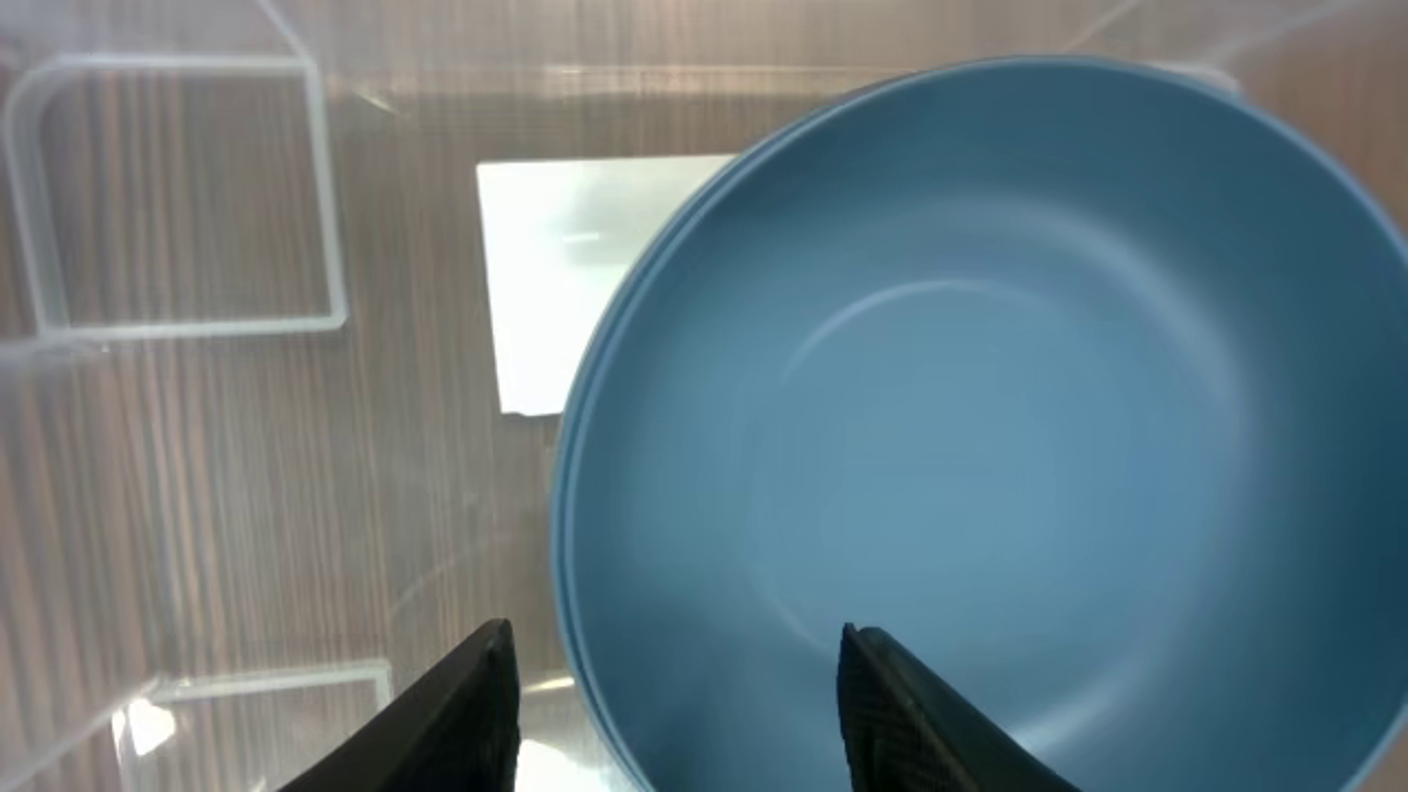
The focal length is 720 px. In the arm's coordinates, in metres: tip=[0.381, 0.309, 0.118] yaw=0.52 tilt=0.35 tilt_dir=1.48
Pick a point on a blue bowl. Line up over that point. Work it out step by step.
Blue bowl: pixel (991, 405)
Spot straight below the gripper: (629, 487)
Gap right in the image ≈ 0.107 m
Gap up in the image ≈ 0.016 m
Image right, in the arm's axes = (cos(yaw), sin(yaw)) = (cos(0.52), sin(0.52)) = (0.868, 0.497)
Image up, in the arm's axes = (-sin(yaw), cos(yaw)) = (-0.497, 0.868)
Move = gap right * image right + gap up * image up = 0.107 * (0.868, 0.497) + 0.016 * (-0.497, 0.868) = (0.085, 0.067) m
Target = tip + move = (0.381, 0.309) + (0.085, 0.067) = (0.466, 0.376) m
Distance to move = sqrt(0.085^2 + 0.067^2) = 0.108 m
Lined up already (within 0.02 m)? 0.108 >= 0.02, so no
